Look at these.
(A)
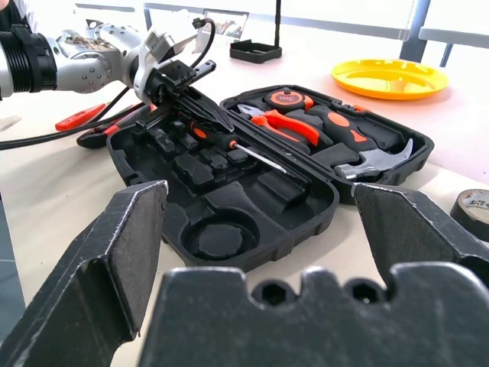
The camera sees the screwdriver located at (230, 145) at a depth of 13 inches.
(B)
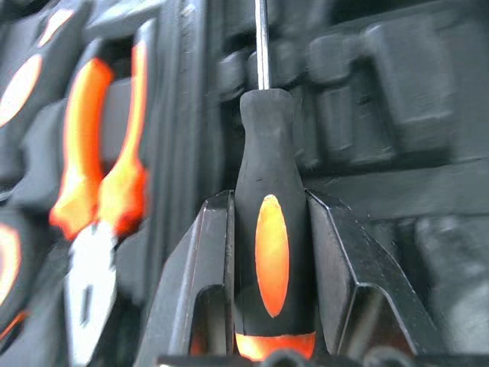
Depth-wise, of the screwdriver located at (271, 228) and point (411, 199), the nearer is the screwdriver located at (271, 228).
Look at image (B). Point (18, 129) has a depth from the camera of 6 inches.
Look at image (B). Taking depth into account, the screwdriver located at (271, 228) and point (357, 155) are 2 inches apart.
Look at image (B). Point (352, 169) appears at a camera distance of 4 inches.
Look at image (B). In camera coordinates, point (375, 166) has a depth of 4 inches.
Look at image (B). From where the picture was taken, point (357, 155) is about 4 inches away.
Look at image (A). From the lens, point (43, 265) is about 9 inches away.
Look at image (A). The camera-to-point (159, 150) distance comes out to 13 inches.
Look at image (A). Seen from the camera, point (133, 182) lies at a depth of 11 inches.
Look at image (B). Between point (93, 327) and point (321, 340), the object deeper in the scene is point (93, 327).
